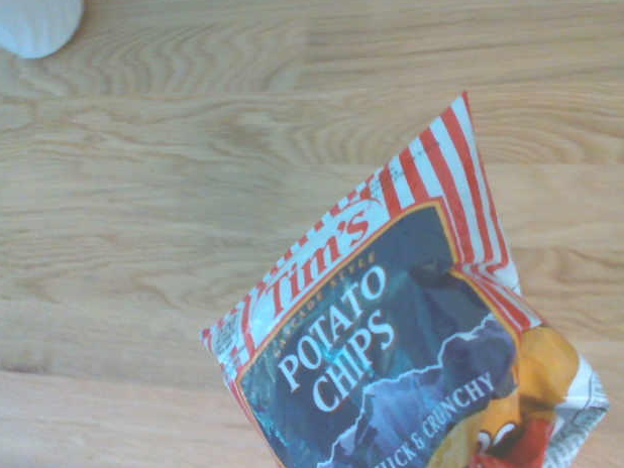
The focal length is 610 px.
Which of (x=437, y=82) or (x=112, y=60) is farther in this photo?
(x=112, y=60)

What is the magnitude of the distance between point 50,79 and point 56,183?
7.9 centimetres

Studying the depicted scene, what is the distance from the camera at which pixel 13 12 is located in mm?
404

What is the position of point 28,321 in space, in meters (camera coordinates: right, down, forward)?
(-0.190, 0.059, 0.415)

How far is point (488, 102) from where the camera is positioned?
0.362m

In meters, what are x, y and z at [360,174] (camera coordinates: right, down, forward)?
(0.030, -0.036, 0.370)

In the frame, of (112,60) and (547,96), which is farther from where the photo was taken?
(112,60)

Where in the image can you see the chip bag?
[412,348]

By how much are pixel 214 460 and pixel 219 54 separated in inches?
10.22

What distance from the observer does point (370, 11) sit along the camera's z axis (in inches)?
15.40

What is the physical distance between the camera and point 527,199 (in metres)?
0.348

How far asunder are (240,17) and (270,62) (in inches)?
1.60

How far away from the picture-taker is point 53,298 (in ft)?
1.357

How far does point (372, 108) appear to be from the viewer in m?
0.378

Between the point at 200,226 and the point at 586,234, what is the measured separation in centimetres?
22.9

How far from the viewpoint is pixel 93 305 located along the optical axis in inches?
15.95

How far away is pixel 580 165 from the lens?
0.345 meters

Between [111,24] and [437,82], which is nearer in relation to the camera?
[437,82]
